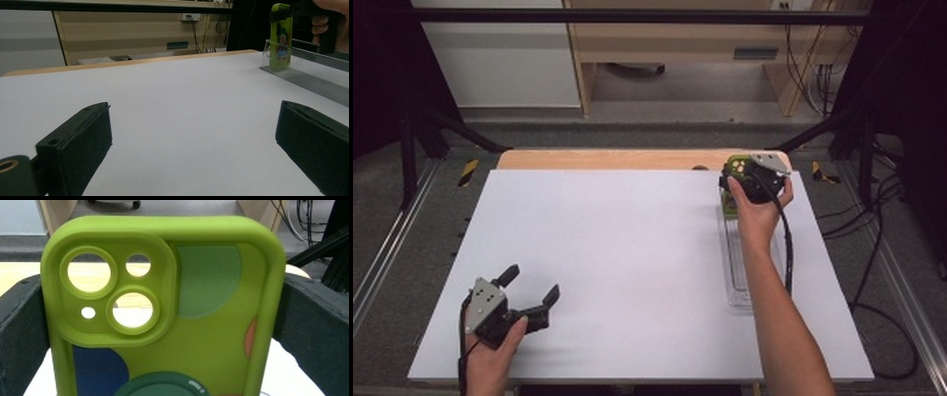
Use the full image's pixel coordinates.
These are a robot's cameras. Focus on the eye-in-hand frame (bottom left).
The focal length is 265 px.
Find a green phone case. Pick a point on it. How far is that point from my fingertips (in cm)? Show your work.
Where the fingertips would meet: at (161, 284), depth ≈ 11.2 cm
Green phone case: at (163, 324), depth ≈ 8.3 cm
Forward = object depth - fingertip depth = 8.3 - 11.2 = -2.9 cm
Right of the fingertips ≈ -0.2 cm
Down from the fingertips ≈ 1.1 cm
Total distance = √(forward² + right² + down²) = √((-2.9)² + (-0.2)² + 1.1²) = 3.1 cm
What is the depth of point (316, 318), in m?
0.072
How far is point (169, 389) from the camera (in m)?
0.092
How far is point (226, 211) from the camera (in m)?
1.769
